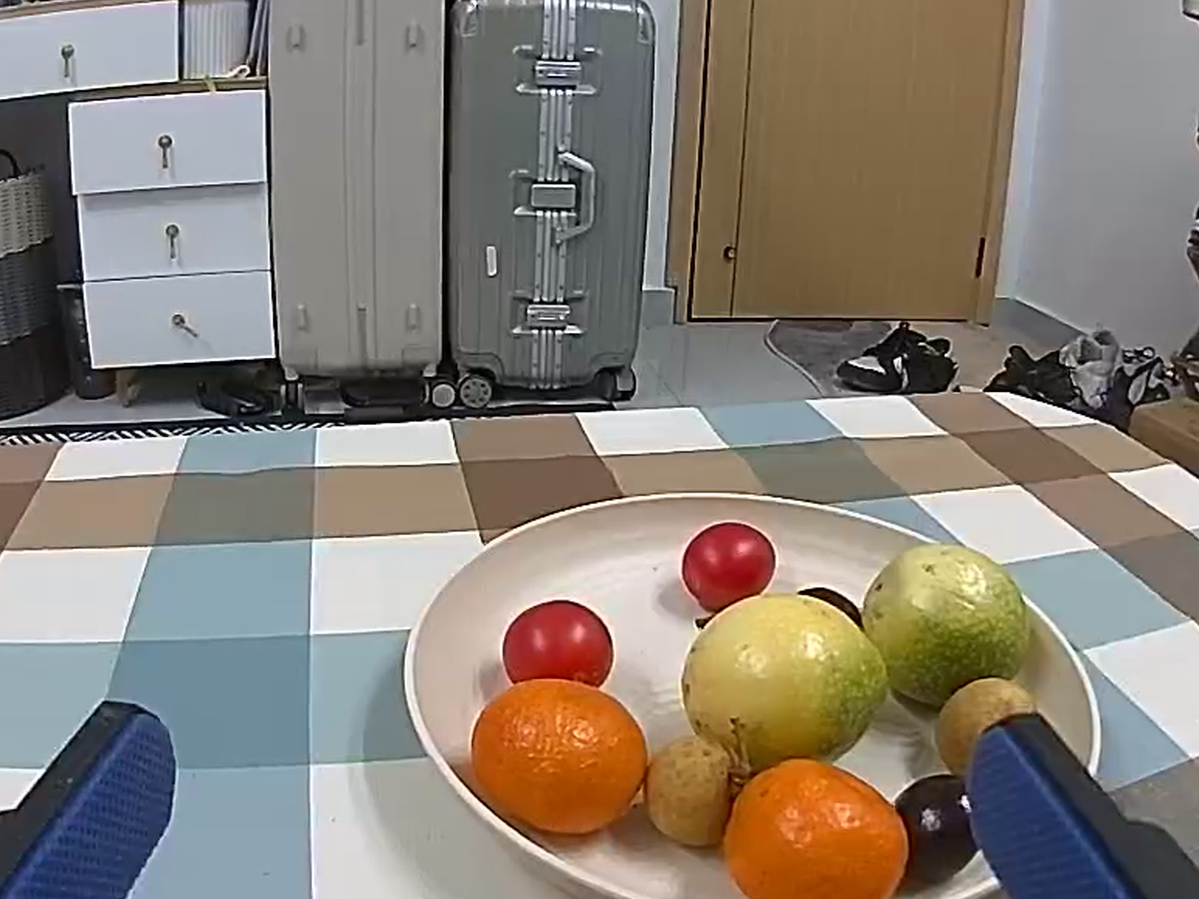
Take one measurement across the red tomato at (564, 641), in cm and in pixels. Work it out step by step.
Physical size ~ 3.0 cm
Edge pixels: (505, 638), (611, 645)
Size in pixels = sqrt((611 - 505)**2 + (645 - 638)**2) = 106 px
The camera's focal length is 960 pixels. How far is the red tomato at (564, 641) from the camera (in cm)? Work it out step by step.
Depth = focal length * physical size / size in pixels = 960 * 3.0 / 106 = 27.2 cm
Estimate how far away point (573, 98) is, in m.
1.529
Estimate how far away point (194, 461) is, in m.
0.420
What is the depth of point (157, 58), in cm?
138.9
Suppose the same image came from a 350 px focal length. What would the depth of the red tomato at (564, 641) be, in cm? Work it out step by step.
Depth = focal length * physical size / size in pixels = 350 * 3.0 / 106 = 9.9 cm
